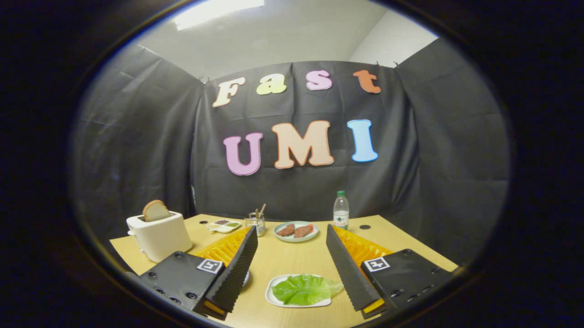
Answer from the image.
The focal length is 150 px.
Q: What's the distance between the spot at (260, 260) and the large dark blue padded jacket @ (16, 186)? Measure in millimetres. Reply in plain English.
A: I'd need a view that shows the large dark blue padded jacket, and this one doesn't.
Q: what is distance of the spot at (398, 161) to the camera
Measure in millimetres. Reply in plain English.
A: 769 millimeters.
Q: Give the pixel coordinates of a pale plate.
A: (279, 236)
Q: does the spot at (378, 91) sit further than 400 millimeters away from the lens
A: yep
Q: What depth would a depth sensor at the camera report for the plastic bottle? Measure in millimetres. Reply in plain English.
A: About 544 millimeters from the camera.
